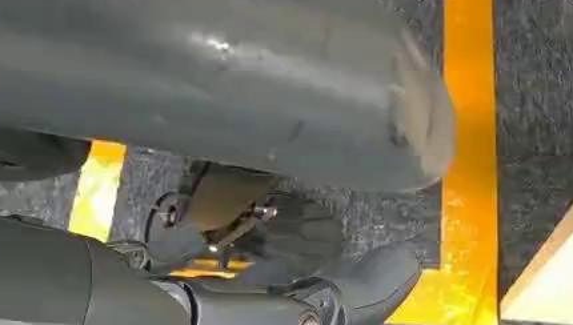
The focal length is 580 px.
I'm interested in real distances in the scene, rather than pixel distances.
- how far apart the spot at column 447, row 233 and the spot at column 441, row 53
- 25.8 cm
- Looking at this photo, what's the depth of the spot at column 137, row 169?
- 82.6 cm
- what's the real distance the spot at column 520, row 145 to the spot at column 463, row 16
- 21.2 cm
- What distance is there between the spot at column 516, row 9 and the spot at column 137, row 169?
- 58.4 cm
